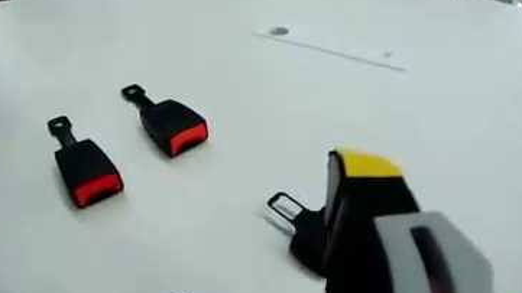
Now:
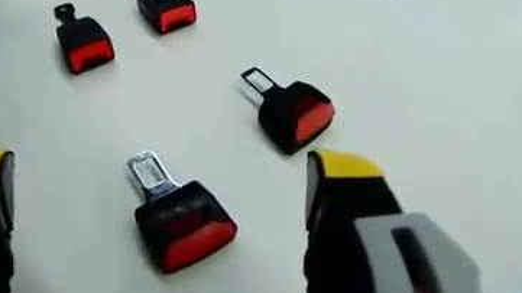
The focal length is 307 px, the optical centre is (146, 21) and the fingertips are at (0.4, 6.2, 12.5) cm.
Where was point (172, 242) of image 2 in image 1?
out of view
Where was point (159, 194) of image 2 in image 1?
out of view
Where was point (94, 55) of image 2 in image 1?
[101, 189]
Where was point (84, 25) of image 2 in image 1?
[85, 149]
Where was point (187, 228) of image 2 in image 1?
out of view
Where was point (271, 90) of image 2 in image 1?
[301, 215]
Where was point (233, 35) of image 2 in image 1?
[249, 150]
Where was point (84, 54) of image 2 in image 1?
[90, 189]
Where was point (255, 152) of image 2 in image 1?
[291, 283]
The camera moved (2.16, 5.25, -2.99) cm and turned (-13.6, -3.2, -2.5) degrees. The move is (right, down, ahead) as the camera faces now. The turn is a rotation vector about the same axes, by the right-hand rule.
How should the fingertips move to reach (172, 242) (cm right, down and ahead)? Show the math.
Match in image 1: out of view, so can't triangulate
Estimated depth ~ 13.0 cm
Right of the camera ~ 1.4 cm
Down from the camera ~ 11.6 cm
From the fingertips = (right, down, depth) - fingertips = (1.4, 11.6, 13.0) - (0.4, 6.2, 12.5) = (1.0, 5.4, 0.5) cm
Between the fingers? no
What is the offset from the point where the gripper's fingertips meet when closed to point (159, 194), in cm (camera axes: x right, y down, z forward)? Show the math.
Match in image 1: out of view, so can't triangulate
Estimated depth ~ 17.9 cm
Right of the camera ~ 0.9 cm
Down from the camera ~ 11.4 cm
From the fingertips = (right, down, depth) - fingertips = (0.9, 11.4, 17.9) - (0.4, 6.2, 12.5) = (0.5, 5.2, 5.4) cm
Between the fingers? no
